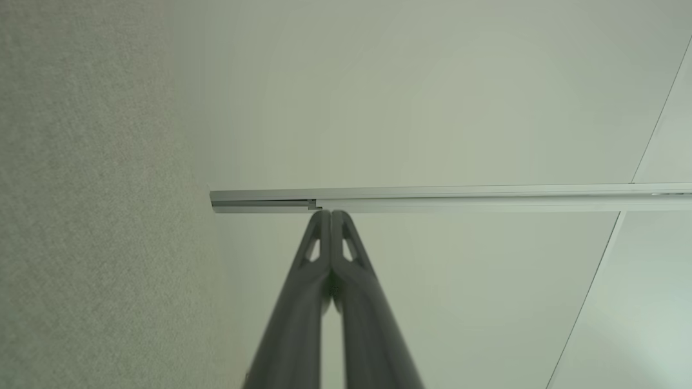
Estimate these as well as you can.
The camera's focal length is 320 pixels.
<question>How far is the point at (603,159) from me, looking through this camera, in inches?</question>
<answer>Estimated at 27.9 in.</answer>
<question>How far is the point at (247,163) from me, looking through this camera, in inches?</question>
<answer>Estimated at 27.4 in.</answer>
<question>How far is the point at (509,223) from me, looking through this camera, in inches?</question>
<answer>Estimated at 30.2 in.</answer>
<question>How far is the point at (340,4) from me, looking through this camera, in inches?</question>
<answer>Estimated at 22.6 in.</answer>
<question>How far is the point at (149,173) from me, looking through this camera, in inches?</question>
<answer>Estimated at 10.5 in.</answer>
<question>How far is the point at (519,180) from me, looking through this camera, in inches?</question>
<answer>Estimated at 28.7 in.</answer>
